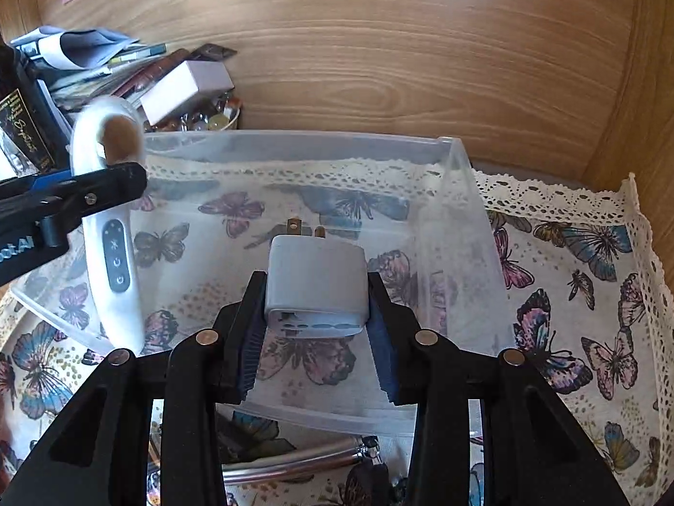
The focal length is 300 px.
Tell me how wide the white plug adapter at pixel 315,281 is. In cm, please. Roughly is fine. That'd be about 3 cm.
For the log: distance between the white plug adapter at pixel 315,281 and the bin at pixel 446,189, in cm? Roughly is fine. Somewhere around 13 cm.
Farther one, the metal tube at pixel 301,458 or the bin at pixel 446,189? Probably the bin.
